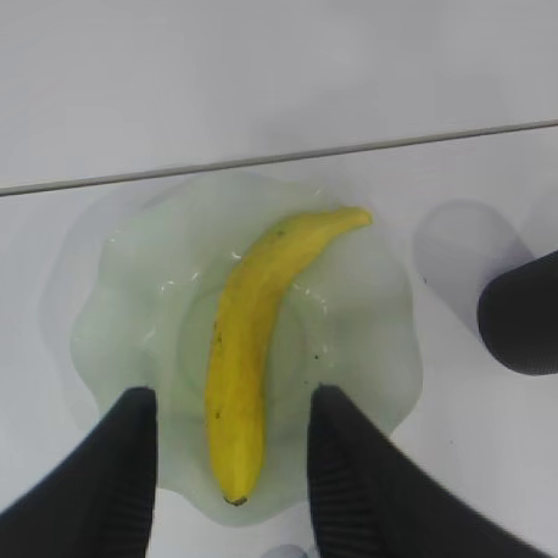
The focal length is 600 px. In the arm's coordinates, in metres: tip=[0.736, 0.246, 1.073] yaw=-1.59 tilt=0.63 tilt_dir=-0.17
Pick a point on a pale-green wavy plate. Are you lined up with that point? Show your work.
Pale-green wavy plate: pixel (123, 262)
Going straight down, the gripper lands at: (178, 427)
Gap right in the picture ~ -0.040 m
Gap up in the picture ~ 0.103 m
Picture right, in the arm's axes = (cos(yaw), sin(yaw)) = (cos(-1.59), sin(-1.59)) = (-0.019, -1.000)
Picture up, in the arm's axes = (-sin(yaw), cos(yaw)) = (1.000, -0.019)
Move = gap right * picture right + gap up * picture up = -0.040 * (-0.019, -1.000) + 0.103 * (1.000, -0.019) = (0.104, 0.038) m
Goal = tip + move = (0.736, 0.246) + (0.104, 0.038) = (0.840, 0.284) m
Length of the move = sqrt(0.104**2 + 0.038**2) = 0.111 m
Lined up (within 0.02 m)? 0.111 >= 0.02, so no
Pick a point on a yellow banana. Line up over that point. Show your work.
Yellow banana: pixel (254, 349)
Going straight down, the gripper lands at: (178, 427)
Gap right in the picture ~ 0.045 m
Gap up in the picture ~ 0.049 m
Picture right, in the arm's axes = (cos(yaw), sin(yaw)) = (cos(-1.59), sin(-1.59)) = (-0.019, -1.000)
Picture up, in the arm's axes = (-sin(yaw), cos(yaw)) = (1.000, -0.019)
Move = gap right * picture right + gap up * picture up = 0.045 * (-0.019, -1.000) + 0.049 * (1.000, -0.019) = (0.048, -0.046) m
Goal = tip + move = (0.736, 0.246) + (0.048, -0.046) = (0.784, 0.200) m
Length of the move = sqrt(0.048**2 + (-0.046)**2) = 0.066 m
Already lined up (within 0.02 m)? 0.066 >= 0.02, so no
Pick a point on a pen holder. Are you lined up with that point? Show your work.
Pen holder: pixel (551, 324)
Going straight down, the gripper lands at: (178, 427)
Gap right in the picture ~ 0.222 m
Gap up in the picture ~ 0.064 m
Picture right, in the arm's axes = (cos(yaw), sin(yaw)) = (cos(-1.59), sin(-1.59)) = (-0.019, -1.000)
Picture up, in the arm's axes = (-sin(yaw), cos(yaw)) = (1.000, -0.019)
Move = gap right * picture right + gap up * picture up = 0.222 * (-0.019, -1.000) + 0.064 * (1.000, -0.019) = (0.060, -0.223) m
Goal = tip + move = (0.736, 0.246) + (0.060, -0.223) = (0.796, 0.023) m
Length of the move = sqrt(0.060**2 + (-0.223)**2) = 0.231 m
Lined up (within 0.02 m)? 0.231 >= 0.02, so no
